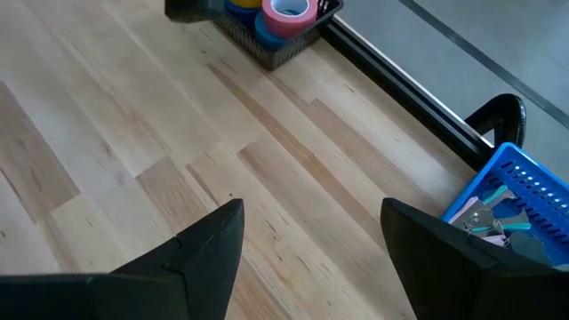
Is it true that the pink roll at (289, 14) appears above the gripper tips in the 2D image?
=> Yes
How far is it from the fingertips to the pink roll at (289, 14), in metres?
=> 0.278 m
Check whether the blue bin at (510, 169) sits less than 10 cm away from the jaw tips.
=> No
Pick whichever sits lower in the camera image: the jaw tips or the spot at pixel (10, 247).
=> The spot at pixel (10, 247)
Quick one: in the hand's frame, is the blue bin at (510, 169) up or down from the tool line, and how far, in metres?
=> 0.048 m down
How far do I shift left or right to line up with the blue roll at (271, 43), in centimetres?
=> 3.2 cm to the left
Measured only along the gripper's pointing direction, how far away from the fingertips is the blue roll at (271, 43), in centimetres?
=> 25.6 cm
